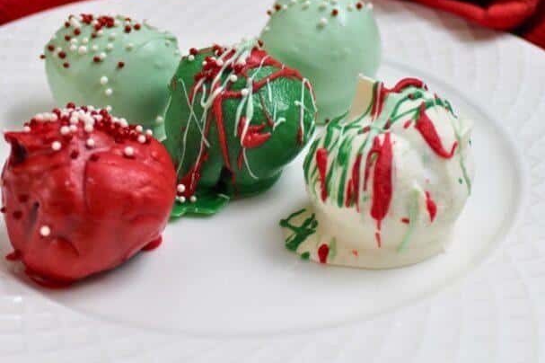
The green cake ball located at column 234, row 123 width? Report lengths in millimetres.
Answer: 36 millimetres.
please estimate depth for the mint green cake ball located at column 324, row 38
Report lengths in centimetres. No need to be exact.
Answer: 45 centimetres.
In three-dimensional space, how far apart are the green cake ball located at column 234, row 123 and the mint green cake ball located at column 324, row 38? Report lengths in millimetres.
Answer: 50 millimetres.
